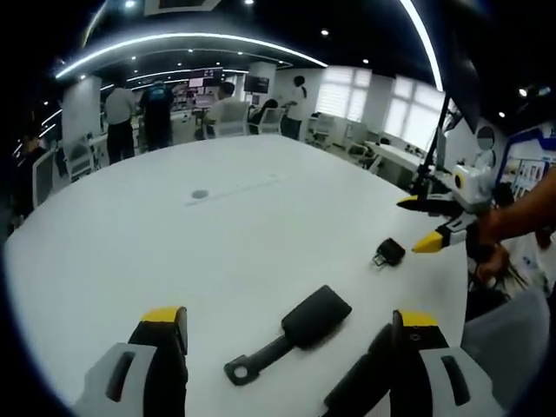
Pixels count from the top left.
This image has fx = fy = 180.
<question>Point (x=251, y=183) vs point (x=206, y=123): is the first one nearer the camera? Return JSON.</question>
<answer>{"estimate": true}</answer>
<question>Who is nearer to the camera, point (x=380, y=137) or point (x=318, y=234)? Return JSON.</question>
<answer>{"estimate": "point (x=318, y=234)"}</answer>
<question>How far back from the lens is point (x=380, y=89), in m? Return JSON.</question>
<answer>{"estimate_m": 3.28}</answer>
